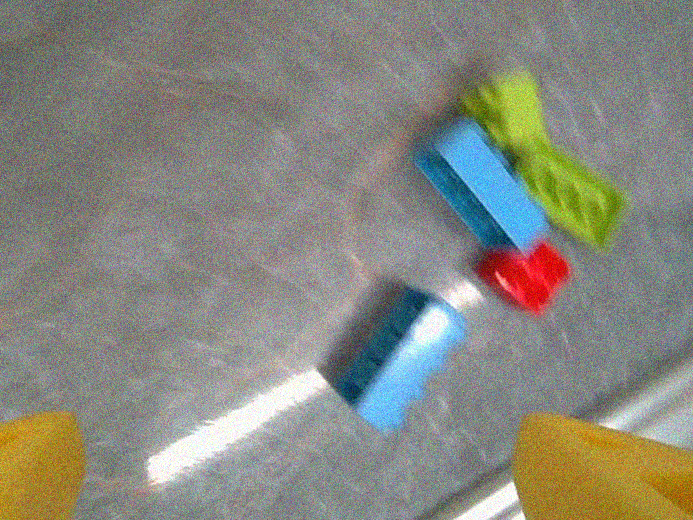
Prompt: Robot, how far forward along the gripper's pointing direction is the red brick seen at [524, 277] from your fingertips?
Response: 0.161 m.

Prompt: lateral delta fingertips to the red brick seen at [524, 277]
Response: 0.111 m to the right.

